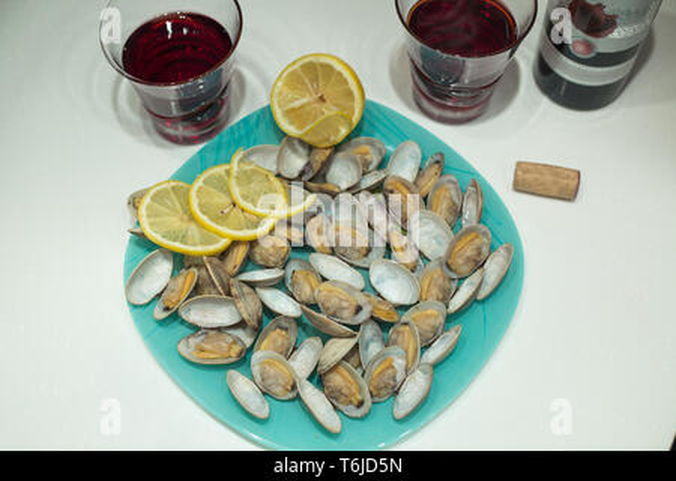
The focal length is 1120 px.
The breadth of the lemon slice located at column 316, row 95 is about 5.5cm.
The pile of clams is approximately 20.7cm in width.
The physical length of the wine cork located at column 547, row 181 comes to roughly 4.4cm.
Judging from the image, the red wine located at column 176, row 48 is about 7.2cm long.
The distance from the clam located at column 212, row 347 to the red wine located at column 176, row 48 is 20.5cm.
To fit around the teal ceramic plate located at column 293, row 411, the fingers should spread 23.1cm.
Measured end to end, the clam located at column 212, row 347 is approximately 4.1cm.
From the lens, the red wine located at column 176, row 48 is about 74.3cm away.
